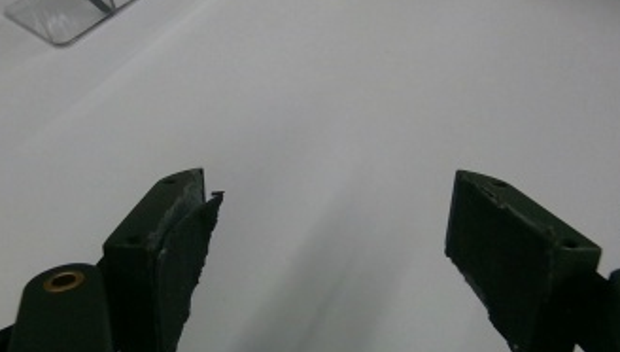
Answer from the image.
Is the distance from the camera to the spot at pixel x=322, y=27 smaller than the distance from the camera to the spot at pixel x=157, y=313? nope
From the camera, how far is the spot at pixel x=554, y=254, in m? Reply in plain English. The distance between the camera and the spot at pixel x=554, y=254 comes out to 0.069 m.
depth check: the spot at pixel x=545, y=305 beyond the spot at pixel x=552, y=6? nope
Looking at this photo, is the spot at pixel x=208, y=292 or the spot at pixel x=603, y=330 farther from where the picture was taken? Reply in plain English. Of the spot at pixel x=208, y=292 and the spot at pixel x=603, y=330, the more distant from the viewpoint is the spot at pixel x=208, y=292.
